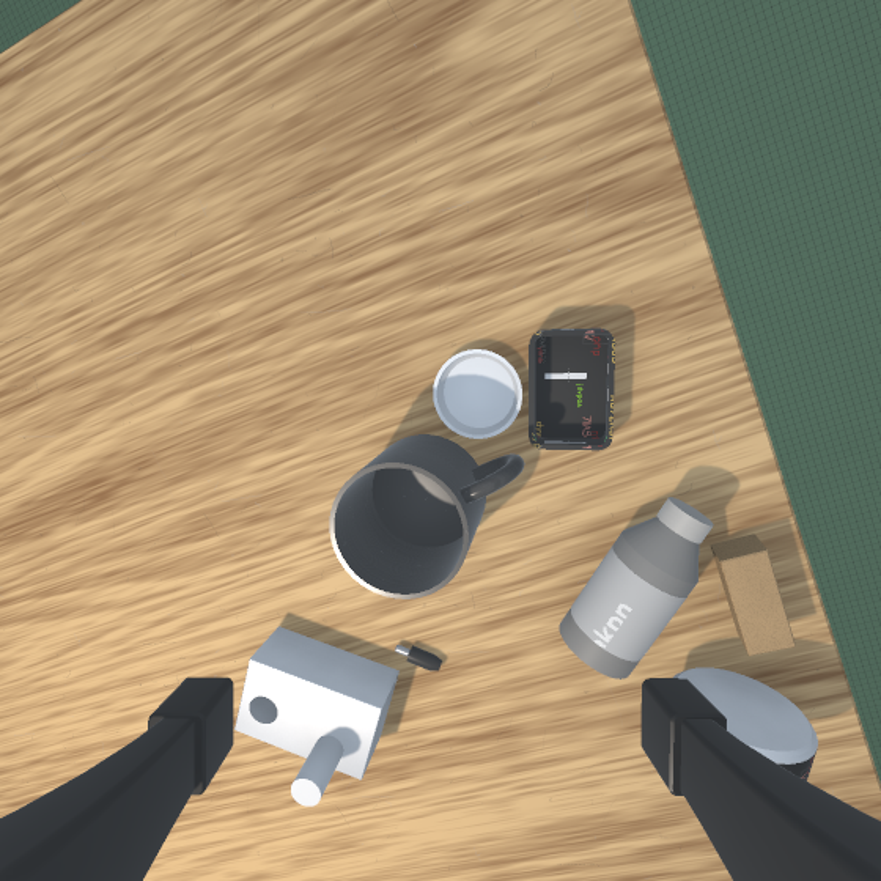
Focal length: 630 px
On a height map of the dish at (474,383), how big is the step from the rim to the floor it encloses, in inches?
0.3 in
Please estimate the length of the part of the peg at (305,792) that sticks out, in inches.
1.7 in
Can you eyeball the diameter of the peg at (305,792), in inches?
0.8 in
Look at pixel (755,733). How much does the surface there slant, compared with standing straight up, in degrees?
0 deg
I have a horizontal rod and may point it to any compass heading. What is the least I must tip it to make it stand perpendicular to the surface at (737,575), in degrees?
90 deg
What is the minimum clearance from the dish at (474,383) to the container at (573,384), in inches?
0.2 in
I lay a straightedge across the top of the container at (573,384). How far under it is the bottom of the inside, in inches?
0.8 in
